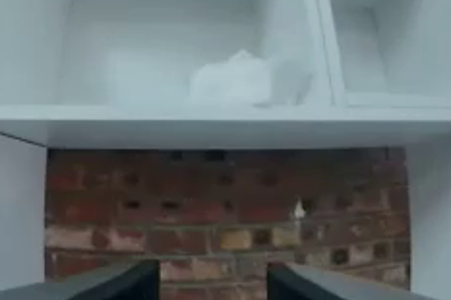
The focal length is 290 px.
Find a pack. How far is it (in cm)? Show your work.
Pixel: (240, 80)
Edge pixels: (190, 80), (306, 80)
Size in the image = 306 - 190 = 116 px
True size ≈ 12.5 cm
Depth = focal length · true size / size in the image = 290 · 12.5 / 116 = 31.2 cm
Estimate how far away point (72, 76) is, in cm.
51.3
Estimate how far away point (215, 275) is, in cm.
53.2
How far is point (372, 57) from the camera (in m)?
0.579
